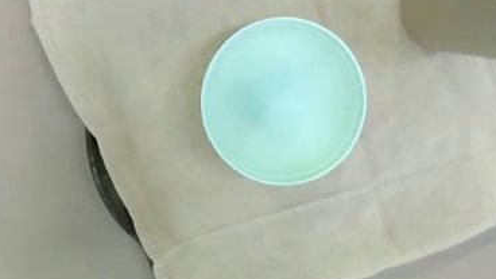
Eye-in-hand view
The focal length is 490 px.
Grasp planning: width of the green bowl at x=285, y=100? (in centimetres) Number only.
12.5
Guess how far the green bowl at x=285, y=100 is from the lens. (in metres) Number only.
0.357
